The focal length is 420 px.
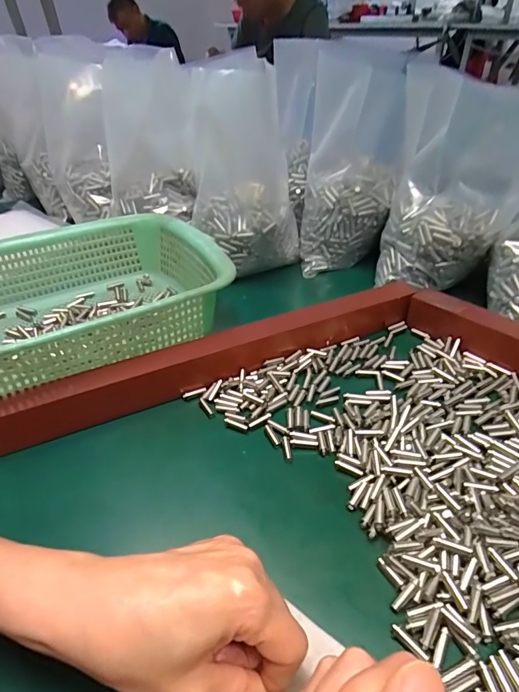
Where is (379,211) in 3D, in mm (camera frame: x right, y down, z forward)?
(137, -151, 495)

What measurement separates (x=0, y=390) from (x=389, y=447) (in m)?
0.294

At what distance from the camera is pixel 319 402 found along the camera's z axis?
355 mm

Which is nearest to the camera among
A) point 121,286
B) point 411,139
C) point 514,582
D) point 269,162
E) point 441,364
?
point 514,582

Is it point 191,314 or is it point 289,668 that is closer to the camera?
point 289,668

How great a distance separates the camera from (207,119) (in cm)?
50.1

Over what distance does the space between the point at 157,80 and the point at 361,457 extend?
1.444 feet

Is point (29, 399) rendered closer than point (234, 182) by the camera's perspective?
Yes

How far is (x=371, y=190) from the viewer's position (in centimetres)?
50.8

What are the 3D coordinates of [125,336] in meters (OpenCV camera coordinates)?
(-0.136, -0.009, 0.436)

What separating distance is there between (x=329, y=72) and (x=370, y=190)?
12.7 cm

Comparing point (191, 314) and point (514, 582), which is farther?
point (191, 314)

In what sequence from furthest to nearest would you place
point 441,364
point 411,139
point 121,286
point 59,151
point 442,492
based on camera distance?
point 59,151 → point 121,286 → point 411,139 → point 441,364 → point 442,492

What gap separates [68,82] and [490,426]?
2.183ft

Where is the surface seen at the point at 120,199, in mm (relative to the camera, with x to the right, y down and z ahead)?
(-171, -178, 538)

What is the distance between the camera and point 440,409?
33.9 centimetres

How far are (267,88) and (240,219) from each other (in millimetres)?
133

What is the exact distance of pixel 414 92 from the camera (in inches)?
17.20

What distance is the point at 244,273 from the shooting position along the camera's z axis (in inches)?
21.01

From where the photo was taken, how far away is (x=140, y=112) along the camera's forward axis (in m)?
0.518

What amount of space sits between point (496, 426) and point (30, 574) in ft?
1.051

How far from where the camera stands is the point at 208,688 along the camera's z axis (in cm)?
16.7

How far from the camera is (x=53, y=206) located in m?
0.695
